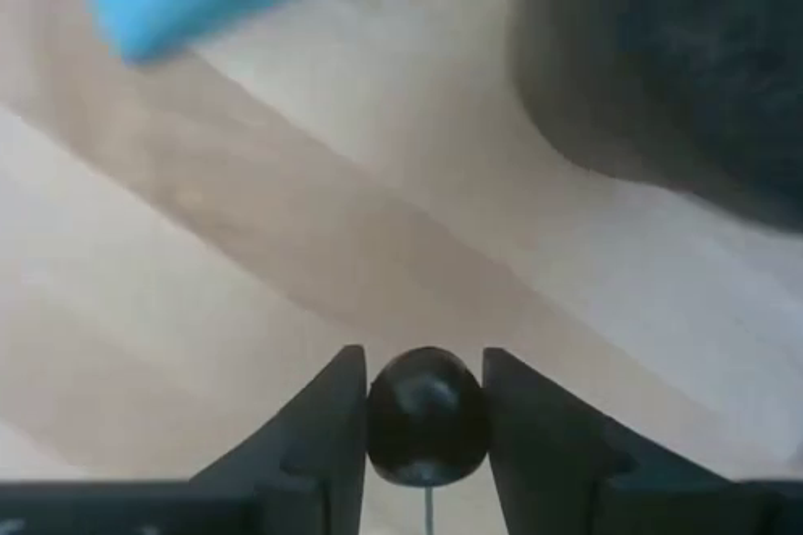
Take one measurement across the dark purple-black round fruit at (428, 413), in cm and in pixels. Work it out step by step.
True size: about 2.5 cm
Endpoints: (428, 348), (428, 485)
Size in pixels = 485 - 348 = 137 px
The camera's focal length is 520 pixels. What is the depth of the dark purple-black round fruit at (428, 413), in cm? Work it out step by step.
Depth = focal length * true size / size in pixels = 520 * 2.5 / 137 = 9.5 cm
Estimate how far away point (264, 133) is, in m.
0.170
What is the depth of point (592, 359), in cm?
17.7
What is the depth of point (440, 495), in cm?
18.2
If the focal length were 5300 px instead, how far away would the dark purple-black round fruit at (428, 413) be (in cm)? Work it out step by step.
Depth = focal length * true size / size in pixels = 5300 * 2.5 / 137 = 96.7 cm
